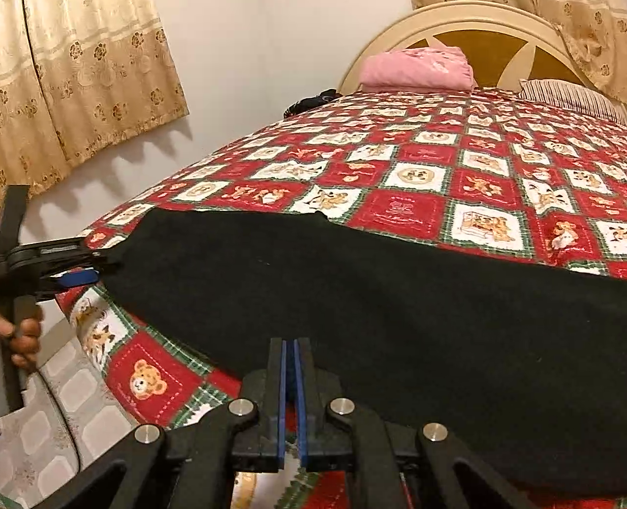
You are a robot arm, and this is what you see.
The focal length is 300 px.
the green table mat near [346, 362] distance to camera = No green table mat in view.
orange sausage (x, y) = Not in the image.
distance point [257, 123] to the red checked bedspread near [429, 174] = 182.1 centimetres.
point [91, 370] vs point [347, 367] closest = Point [347, 367].
